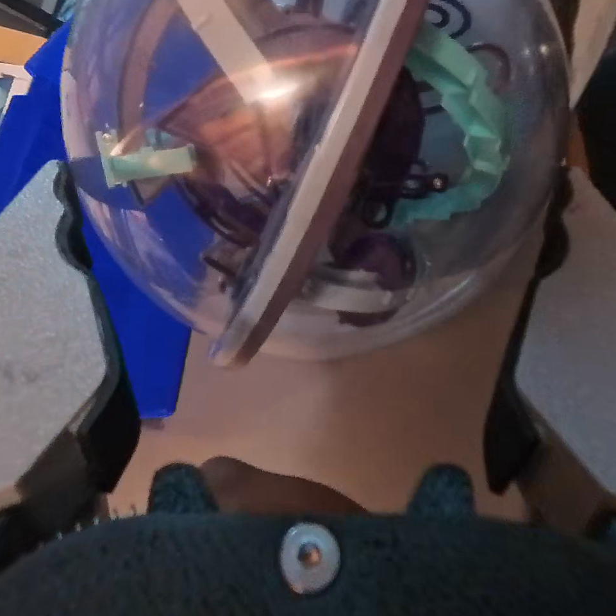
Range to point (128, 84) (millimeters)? 103 mm
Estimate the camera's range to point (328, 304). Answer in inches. 4.5 in
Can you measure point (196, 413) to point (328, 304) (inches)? 8.5 in
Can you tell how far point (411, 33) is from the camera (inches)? 3.0 in
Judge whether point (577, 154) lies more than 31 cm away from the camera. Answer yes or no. no
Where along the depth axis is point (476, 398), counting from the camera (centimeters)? 19.6 cm
